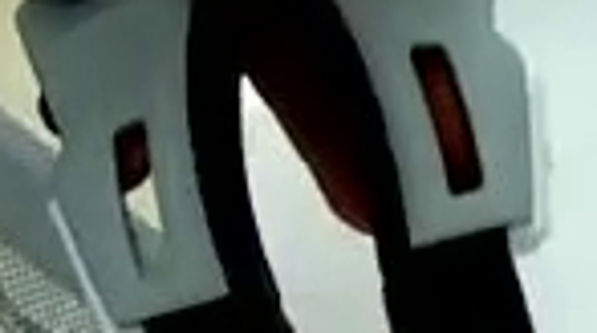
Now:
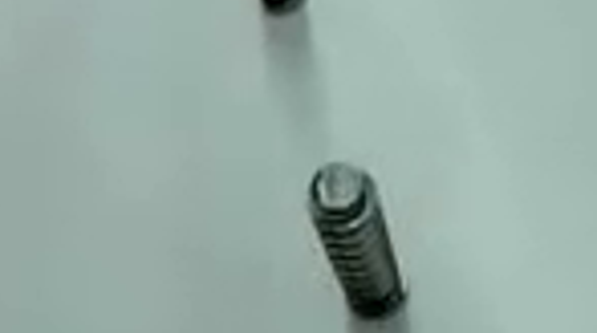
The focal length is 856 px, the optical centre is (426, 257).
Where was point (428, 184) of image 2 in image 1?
out of view
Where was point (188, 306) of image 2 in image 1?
out of view
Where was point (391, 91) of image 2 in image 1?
out of view
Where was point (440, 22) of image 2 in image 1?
out of view
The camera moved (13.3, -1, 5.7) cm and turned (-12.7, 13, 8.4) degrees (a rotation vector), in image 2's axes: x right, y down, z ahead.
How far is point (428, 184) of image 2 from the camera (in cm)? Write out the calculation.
In image 1: out of view, so can't triangulate
Depth by eye: about 24.5 cm
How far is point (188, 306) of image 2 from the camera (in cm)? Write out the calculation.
In image 1: out of view, so can't triangulate
Depth by eye: about 23.6 cm
